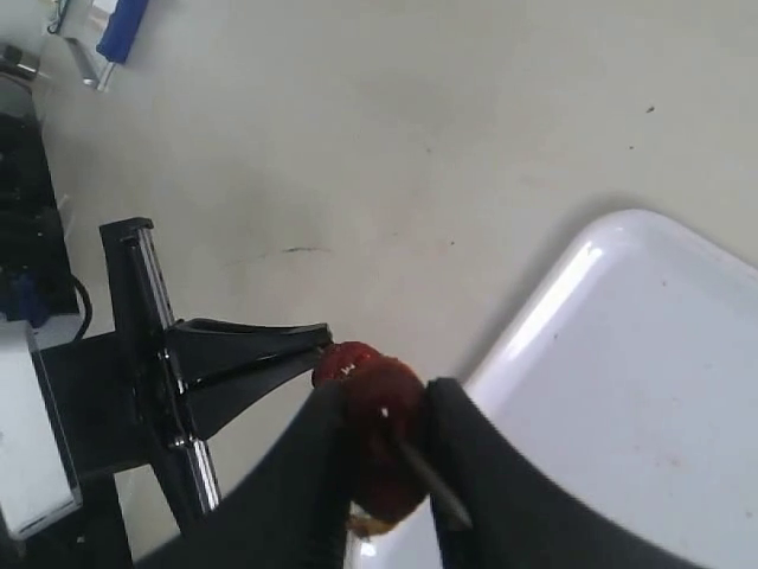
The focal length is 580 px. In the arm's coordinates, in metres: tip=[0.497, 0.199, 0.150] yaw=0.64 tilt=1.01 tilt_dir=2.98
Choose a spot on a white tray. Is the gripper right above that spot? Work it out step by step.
White tray: pixel (620, 379)
Where the gripper would land: (691, 439)
Error right in the picture ≈ -0.026 m
Error up in the picture ≈ 0.025 m
Picture right, in the arm's axes = (cos(yaw), sin(yaw)) = (cos(0.64), sin(0.64)) = (0.802, 0.597)
Picture up, in the arm's axes = (-sin(yaw), cos(yaw)) = (-0.597, 0.802)
Move = error right * picture right + error up * picture up = -0.026 * (0.802, 0.597) + 0.025 * (-0.597, 0.802) = (-0.036, 0.005) m
Goal = tip + move = (0.497, 0.199) + (-0.036, 0.005) = (0.461, 0.204) m
Length of the move = sqrt((-0.036)^2 + 0.005^2) = 0.036 m
Lined up (within 0.02 m)? 0.036 >= 0.02, so no
